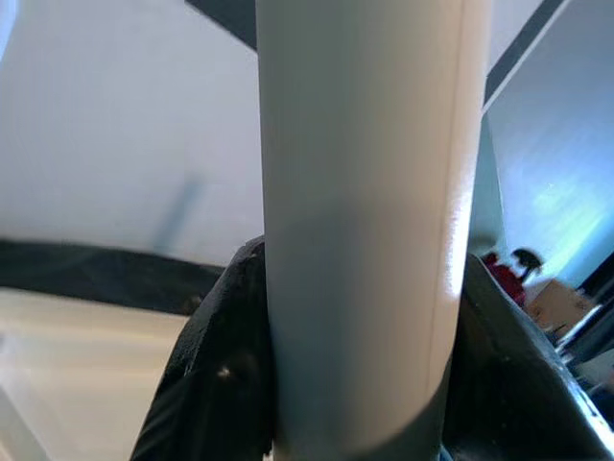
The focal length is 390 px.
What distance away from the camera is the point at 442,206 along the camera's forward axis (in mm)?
56

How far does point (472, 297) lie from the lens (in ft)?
0.21

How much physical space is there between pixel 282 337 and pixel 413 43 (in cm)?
4.8

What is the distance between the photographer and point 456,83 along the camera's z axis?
2.17 inches

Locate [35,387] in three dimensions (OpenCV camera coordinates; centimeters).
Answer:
(-22.7, 12.8, 31.3)

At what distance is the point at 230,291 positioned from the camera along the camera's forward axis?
2.56 inches

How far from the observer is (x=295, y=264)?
0.193ft

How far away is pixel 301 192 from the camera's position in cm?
5.7

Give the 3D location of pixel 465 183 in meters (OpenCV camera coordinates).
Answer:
(0.023, -0.007, 0.059)

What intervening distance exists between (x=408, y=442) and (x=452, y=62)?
58 millimetres

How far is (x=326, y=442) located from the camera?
6.1 centimetres

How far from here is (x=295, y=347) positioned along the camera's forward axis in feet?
0.20

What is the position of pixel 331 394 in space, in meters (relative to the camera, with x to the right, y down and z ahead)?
(0.003, 0.025, 0.059)

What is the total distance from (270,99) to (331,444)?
0.06 m

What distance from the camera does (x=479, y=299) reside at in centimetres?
6.2

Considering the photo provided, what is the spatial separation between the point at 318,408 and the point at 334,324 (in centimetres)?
1.5

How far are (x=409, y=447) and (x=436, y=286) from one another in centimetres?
2.7
